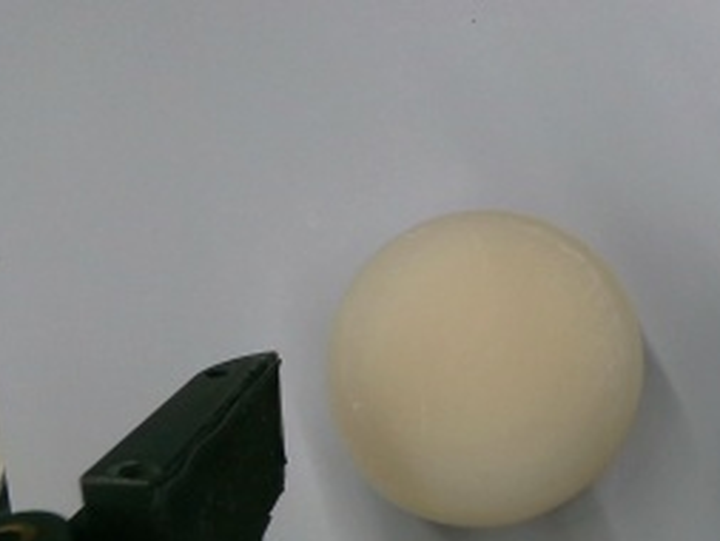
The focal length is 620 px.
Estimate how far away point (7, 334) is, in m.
0.166
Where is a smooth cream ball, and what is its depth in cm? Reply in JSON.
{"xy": [488, 348], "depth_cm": 11.7}
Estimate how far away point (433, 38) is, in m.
0.191
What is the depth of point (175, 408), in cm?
7.6
